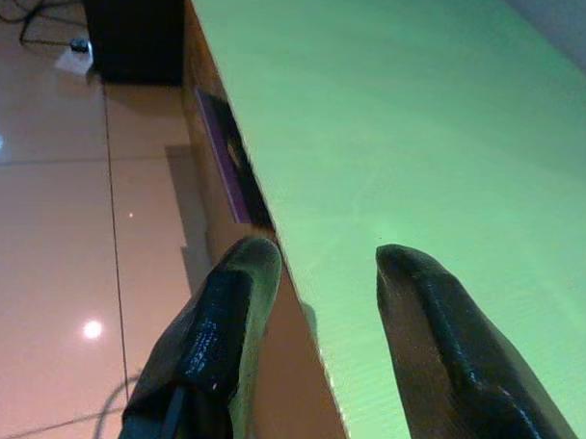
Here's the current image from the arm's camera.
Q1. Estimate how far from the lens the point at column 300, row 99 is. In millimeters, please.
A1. 244

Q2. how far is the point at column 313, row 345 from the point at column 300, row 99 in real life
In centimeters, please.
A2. 15.3

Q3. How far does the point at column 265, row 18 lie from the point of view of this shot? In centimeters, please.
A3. 29.2

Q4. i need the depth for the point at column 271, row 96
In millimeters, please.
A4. 237

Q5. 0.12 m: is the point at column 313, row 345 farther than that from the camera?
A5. yes

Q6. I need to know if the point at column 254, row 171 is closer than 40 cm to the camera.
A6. yes

